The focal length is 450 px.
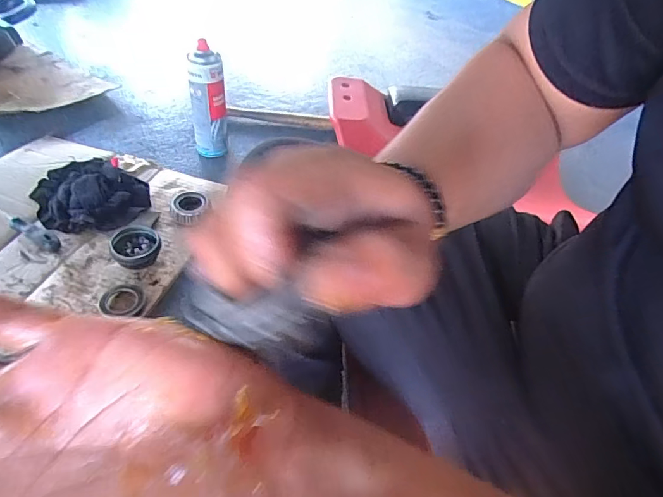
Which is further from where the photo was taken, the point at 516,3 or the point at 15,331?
the point at 516,3

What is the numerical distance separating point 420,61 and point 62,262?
3.596 feet

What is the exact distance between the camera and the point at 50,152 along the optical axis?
841mm

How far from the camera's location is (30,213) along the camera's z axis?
0.72 meters

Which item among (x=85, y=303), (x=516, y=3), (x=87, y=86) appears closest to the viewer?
(x=85, y=303)

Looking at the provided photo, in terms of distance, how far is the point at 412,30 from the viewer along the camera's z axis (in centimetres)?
152.4

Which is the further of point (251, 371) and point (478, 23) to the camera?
point (478, 23)

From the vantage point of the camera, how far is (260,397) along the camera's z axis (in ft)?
0.42

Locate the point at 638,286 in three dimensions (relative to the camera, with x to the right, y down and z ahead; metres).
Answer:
(0.165, 0.021, 0.247)

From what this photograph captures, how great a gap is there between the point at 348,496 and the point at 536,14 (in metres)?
0.33

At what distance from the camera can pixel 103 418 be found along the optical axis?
127mm

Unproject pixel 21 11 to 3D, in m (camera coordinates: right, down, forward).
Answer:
(-0.736, -0.561, 1.024)

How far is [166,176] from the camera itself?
0.83 m

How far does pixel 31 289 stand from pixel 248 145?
18.73 inches

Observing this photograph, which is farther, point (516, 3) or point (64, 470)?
point (516, 3)

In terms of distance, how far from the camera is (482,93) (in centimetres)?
32.7

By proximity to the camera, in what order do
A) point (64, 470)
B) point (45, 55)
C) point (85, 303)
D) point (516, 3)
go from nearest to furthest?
point (64, 470), point (85, 303), point (45, 55), point (516, 3)

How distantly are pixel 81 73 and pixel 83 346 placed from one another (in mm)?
1178

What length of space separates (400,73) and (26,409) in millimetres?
1275

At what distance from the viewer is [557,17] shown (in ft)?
0.98

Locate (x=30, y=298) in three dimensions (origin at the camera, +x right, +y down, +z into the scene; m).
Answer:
(-0.428, 0.071, 0.615)

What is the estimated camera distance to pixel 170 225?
73.1 cm

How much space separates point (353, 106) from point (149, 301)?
1.731ft
